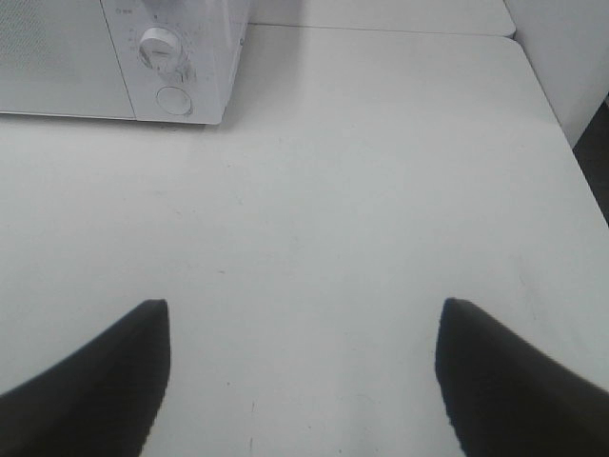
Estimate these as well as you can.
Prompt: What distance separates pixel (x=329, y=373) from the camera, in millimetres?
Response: 362 mm

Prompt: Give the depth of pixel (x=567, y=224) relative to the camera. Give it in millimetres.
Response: 468 mm

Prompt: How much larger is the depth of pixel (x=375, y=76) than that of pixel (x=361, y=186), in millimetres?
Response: 129 mm

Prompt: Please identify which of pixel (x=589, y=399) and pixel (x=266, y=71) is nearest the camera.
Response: pixel (x=589, y=399)

